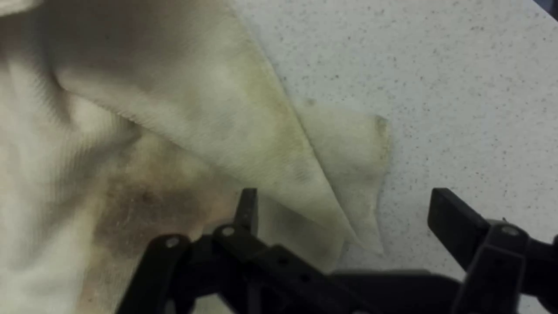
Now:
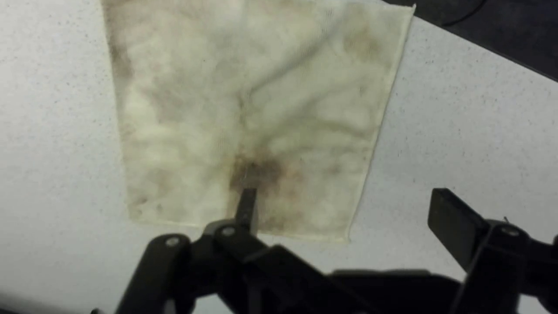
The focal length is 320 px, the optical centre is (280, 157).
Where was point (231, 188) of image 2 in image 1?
[96, 239]
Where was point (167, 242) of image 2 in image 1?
on the gripper
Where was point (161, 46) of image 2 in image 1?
out of view
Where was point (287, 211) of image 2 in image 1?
hidden
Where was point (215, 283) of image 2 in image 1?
on the gripper
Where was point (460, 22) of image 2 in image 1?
hidden
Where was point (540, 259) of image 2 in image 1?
on the gripper
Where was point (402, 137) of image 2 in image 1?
[410, 165]
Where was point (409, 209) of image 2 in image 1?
hidden
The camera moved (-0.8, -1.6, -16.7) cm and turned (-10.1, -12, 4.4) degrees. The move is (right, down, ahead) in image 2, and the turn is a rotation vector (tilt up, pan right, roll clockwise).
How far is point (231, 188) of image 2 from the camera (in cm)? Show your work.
Same point in image 1: (96, 239)
Lens distortion: small
With the camera's turn undone = (96, 239) rotated by (10.1, 12, -4.4) degrees = (184, 186)
Parallax in x = 184 - 231 = -47 px
Pixels from centre = 184 - 280 = -96 px
Depth = (focal length * move right - pixels from centre * move ahead) / parallax = (320 * (-0.8) - (-96) * (-16.7)) / (-47) = (-256 - 1603.2) / (-47) = -1859.2 / (-47) = 39.6 cm
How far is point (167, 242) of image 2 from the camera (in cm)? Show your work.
Same point in image 1: it moves with the camera, so can't triangulate
Estimated depth ~ 10.7 cm
